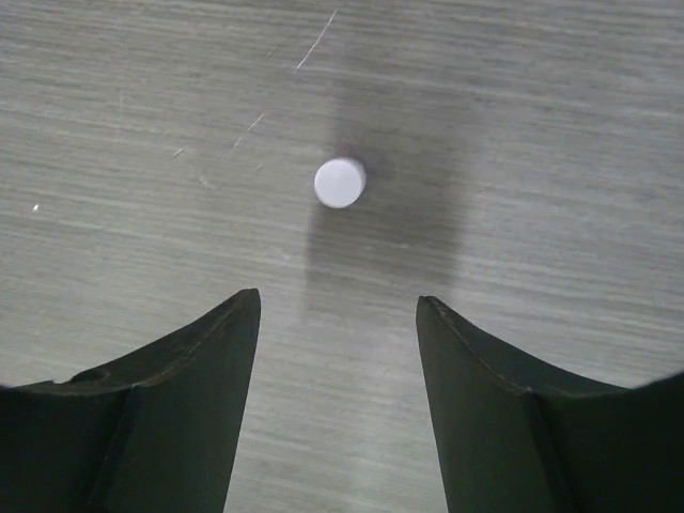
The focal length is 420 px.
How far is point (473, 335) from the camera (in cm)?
10.5
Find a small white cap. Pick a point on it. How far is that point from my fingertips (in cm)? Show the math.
Where the fingertips would meet: pixel (335, 306), depth ≈ 14.9 cm
Small white cap: pixel (340, 183), depth ≈ 17.1 cm
Ahead = object depth - fingertip depth = 17.1 - 14.9 = 2.2 cm
Right of the fingertips ≈ 0.1 cm
Down from the fingertips ≈ -4.8 cm
Total distance = √(ahead² + right² + down²) = √(2.2² + 0.1² + (-4.8)²) = 5.3 cm
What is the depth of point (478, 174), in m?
0.183
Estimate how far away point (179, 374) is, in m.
0.082
